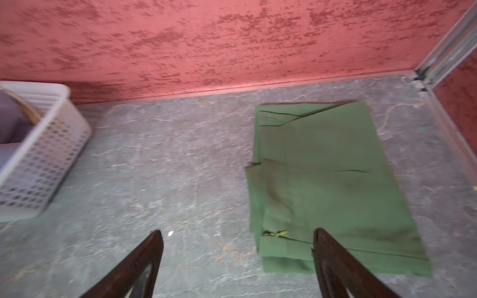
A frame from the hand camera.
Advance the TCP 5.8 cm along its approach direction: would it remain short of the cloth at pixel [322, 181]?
yes
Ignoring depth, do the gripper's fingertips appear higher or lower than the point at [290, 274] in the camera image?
higher
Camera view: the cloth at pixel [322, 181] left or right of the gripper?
right
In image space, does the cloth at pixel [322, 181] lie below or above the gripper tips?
above
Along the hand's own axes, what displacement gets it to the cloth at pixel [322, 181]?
right by 12.5 cm, down by 6.6 cm, forward by 13.6 cm
